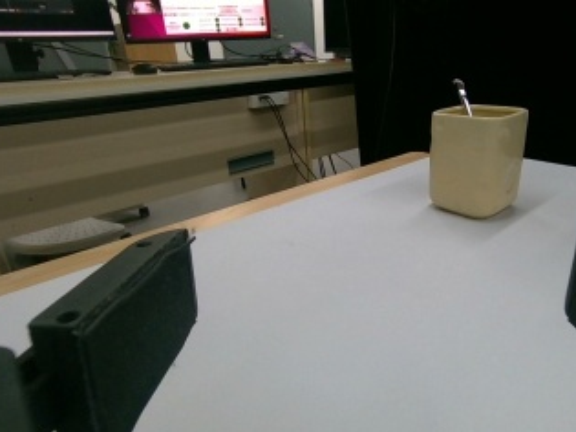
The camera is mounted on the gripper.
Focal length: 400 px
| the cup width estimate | 94 millimeters |
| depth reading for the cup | 396 millimeters |
